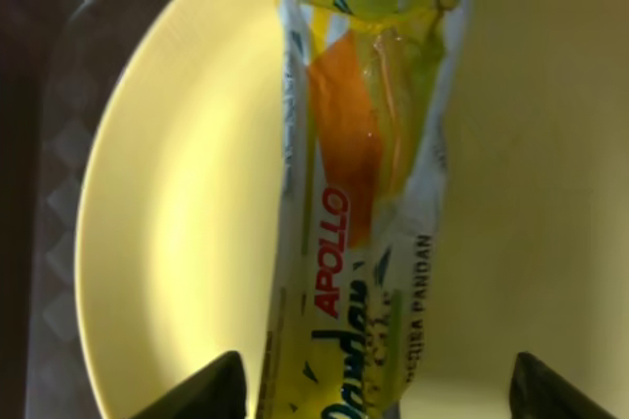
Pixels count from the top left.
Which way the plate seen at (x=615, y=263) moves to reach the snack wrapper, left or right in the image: left.
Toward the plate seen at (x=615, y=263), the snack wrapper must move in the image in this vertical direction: down.
